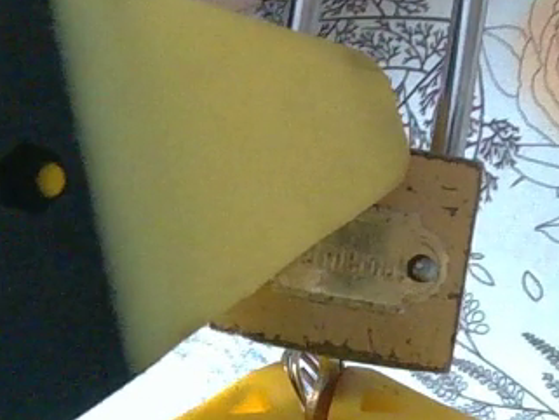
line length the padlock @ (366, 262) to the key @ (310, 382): 2 cm.
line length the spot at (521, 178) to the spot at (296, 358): 6 cm.
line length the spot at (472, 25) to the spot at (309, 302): 4 cm.
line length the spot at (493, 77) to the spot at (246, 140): 8 cm.
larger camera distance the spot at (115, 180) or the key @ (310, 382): The key @ (310, 382).
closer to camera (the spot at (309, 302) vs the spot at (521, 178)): The spot at (309, 302).
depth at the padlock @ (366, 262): 8 cm.
